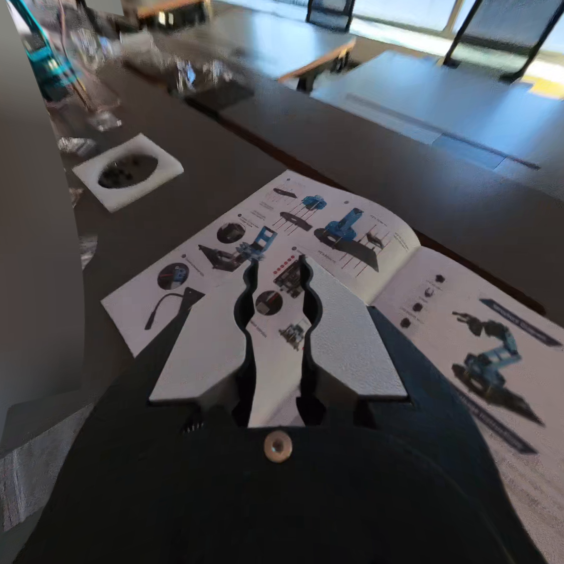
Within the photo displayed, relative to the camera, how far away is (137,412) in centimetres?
6.0

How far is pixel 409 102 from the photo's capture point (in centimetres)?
117.0

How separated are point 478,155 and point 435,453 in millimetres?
1282

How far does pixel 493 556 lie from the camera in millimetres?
37

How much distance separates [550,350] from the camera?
0.203 metres

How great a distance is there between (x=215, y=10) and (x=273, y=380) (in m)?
3.474

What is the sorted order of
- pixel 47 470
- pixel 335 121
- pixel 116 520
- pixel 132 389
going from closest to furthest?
pixel 116 520
pixel 132 389
pixel 47 470
pixel 335 121

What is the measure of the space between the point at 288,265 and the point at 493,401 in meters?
0.203

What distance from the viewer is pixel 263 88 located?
471mm

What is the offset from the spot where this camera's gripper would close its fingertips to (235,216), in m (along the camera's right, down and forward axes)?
(-0.058, -0.070, 0.147)

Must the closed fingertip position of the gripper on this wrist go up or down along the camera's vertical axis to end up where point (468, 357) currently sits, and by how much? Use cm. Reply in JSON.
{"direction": "down", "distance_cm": 7.8}

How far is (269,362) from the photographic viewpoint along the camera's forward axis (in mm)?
203

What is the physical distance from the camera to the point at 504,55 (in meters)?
1.386

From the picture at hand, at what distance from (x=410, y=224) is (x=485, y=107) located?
1.363 meters

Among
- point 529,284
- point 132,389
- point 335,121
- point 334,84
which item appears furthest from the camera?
point 334,84

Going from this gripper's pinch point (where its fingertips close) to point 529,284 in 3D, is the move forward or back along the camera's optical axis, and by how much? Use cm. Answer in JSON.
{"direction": "forward", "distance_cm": 8.1}

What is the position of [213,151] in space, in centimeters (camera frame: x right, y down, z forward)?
(-10.7, -20.6, 37.2)

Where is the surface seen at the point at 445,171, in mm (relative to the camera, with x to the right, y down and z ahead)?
(223, -151, 322)

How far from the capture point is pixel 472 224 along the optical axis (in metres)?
0.275

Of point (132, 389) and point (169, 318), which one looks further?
point (169, 318)

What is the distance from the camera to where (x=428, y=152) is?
0.345 metres

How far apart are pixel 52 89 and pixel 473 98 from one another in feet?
5.322

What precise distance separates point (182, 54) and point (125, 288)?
63.2 cm

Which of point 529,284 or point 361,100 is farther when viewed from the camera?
point 361,100

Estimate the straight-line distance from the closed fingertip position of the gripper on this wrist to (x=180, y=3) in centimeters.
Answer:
307.7

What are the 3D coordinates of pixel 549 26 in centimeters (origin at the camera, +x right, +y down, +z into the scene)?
(139.9, -133.9, 123.9)

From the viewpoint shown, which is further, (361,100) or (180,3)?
(180,3)
